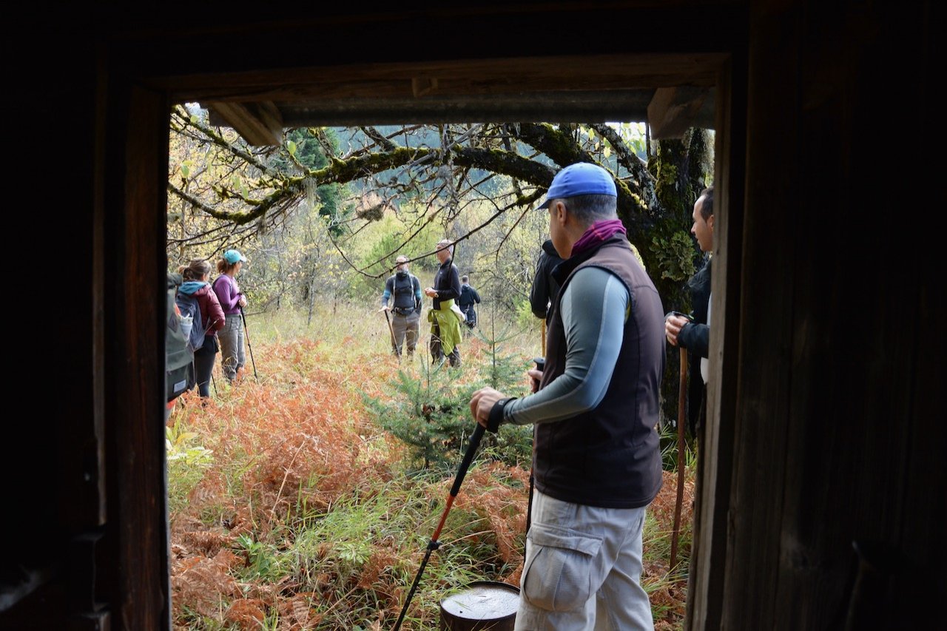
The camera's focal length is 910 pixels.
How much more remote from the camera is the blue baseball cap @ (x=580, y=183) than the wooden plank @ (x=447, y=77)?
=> approx. 0.85 metres
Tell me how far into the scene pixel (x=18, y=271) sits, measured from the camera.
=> approx. 2.41 metres
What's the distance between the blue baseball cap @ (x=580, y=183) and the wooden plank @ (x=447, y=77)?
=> approx. 0.98 metres
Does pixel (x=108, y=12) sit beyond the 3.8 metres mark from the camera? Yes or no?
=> no
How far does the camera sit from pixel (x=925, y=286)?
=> approx. 2.12 metres
